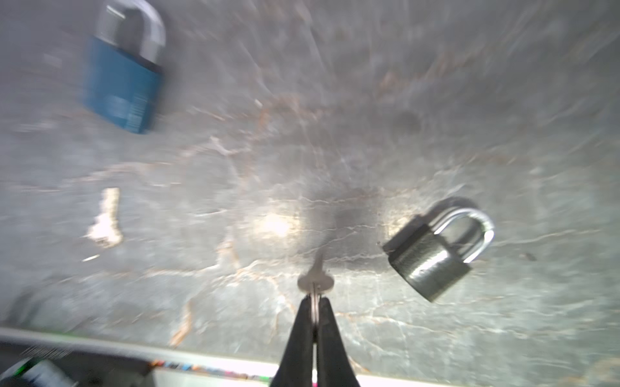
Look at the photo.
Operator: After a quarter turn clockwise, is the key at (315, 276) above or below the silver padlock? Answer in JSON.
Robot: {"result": "above"}
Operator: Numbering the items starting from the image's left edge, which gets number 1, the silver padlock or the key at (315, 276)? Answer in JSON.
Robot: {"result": "the key"}
